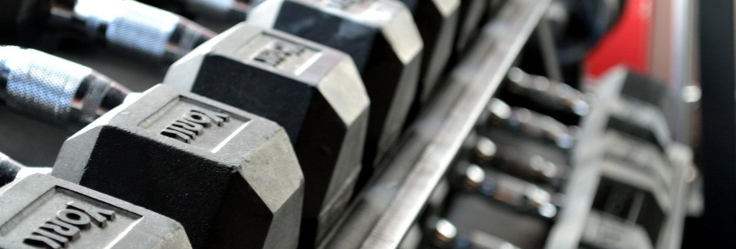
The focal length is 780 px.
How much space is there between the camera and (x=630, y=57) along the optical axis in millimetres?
2426

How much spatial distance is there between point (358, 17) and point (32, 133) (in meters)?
0.25

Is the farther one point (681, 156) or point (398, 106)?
point (681, 156)

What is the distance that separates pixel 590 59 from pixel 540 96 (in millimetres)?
1451

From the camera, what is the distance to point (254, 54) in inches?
19.7

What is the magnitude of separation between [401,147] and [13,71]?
325 mm

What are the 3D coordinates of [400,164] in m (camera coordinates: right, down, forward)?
(0.03, 0.03, 0.65)

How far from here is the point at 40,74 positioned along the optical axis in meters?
0.48

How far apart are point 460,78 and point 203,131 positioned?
458 mm

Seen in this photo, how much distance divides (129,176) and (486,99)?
464 millimetres

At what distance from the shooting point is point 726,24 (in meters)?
1.06

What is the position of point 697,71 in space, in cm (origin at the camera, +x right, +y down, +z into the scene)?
(51, -8, 121)

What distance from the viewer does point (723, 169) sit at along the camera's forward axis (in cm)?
107

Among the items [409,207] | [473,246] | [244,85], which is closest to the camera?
[244,85]

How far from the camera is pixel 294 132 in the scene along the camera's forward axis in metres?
0.50

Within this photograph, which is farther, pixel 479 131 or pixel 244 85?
pixel 479 131

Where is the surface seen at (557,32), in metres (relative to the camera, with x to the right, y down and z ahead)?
(0.33, -0.16, 1.35)

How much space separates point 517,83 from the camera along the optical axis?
3.78ft

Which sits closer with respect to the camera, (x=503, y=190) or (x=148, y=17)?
(x=148, y=17)

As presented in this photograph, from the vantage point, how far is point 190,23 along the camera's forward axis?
583 mm

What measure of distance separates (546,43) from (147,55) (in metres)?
0.75

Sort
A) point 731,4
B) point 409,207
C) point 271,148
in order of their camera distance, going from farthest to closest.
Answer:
point 731,4 → point 409,207 → point 271,148

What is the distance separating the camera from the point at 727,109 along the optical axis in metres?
1.08
